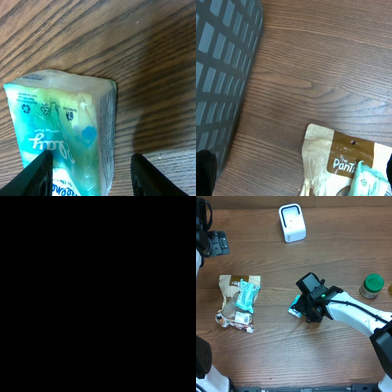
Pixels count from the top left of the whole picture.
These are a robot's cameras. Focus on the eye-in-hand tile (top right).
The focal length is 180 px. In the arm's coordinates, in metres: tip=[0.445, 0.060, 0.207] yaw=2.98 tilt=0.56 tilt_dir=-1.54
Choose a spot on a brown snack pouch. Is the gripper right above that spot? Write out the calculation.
Brown snack pouch: at (343, 155)
Where the gripper would land: (312, 130)
Gap right in the picture ≈ 0.049 m
Gap up in the picture ≈ -0.037 m
Picture right, in the arm's axes = (cos(yaw), sin(yaw)) = (cos(2.98), sin(2.98)) = (-0.987, 0.161)
Picture up, in the arm's axes = (-sin(yaw), cos(yaw)) = (-0.161, -0.987)
Move = gap right × picture right + gap up × picture up = 0.049 × (-0.987, 0.161) + (-0.037) × (-0.161, -0.987) = (-0.042, 0.044) m
Goal = tip + move = (0.445, 0.060) + (-0.042, 0.044) = (0.403, 0.104) m
Length of the move = √((-0.042)² + 0.044²) = 0.061 m
Lined up (within 0.02 m)? 0.061 ≥ 0.02, so no
